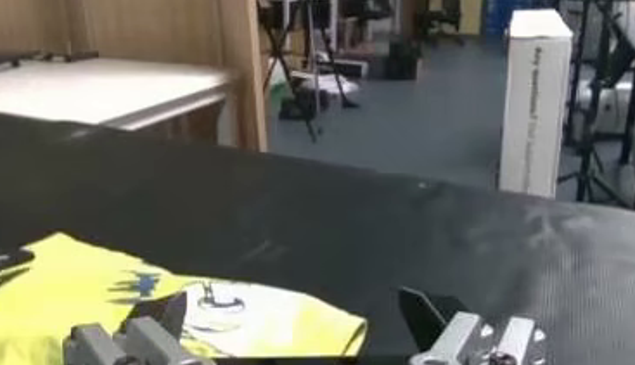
- Determine whether the t-shirt at (42, 326) is positioned at a distance of less than 6 inches from the camera.
A: No
B: Yes
- A
- Depth of the point at (442, 172) from the viewer?
A: 121.9 inches
B: 238.1 inches
- A
- Is the point at (203, 32) nearer the camera than the point at (371, 147) is?
A: No
B: Yes
- B
- Quick one: depth of the point at (38, 301)?
A: 14.9 inches
B: 9.8 inches
- A
- Give me the depth of the point at (630, 288).
A: 32.2 inches
B: 18.3 inches
- B
